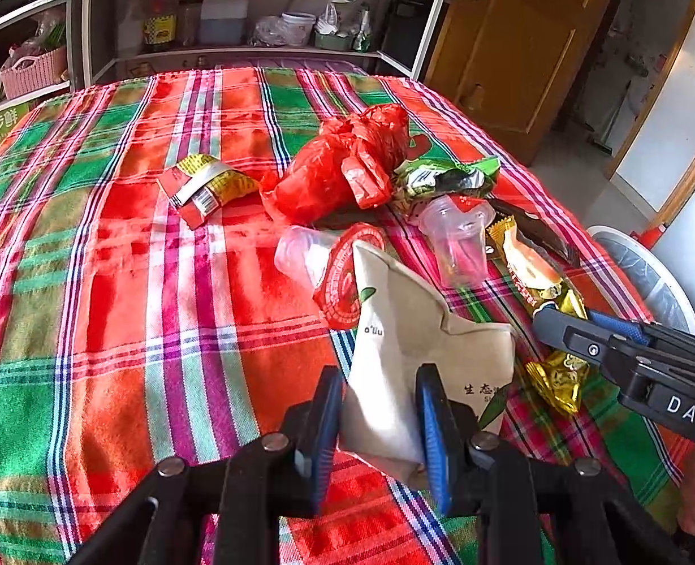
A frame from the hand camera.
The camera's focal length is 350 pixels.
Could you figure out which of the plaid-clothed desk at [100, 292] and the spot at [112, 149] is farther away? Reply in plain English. Farther: the spot at [112, 149]
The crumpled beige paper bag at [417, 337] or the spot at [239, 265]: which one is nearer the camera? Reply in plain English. Going with the crumpled beige paper bag at [417, 337].
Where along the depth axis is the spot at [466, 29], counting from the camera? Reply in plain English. Around 93.4 centimetres.
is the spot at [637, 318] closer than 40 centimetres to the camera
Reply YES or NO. YES
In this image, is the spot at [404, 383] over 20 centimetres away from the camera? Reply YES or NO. NO
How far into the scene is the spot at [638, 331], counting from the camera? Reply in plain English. Close to 13.8 centimetres.
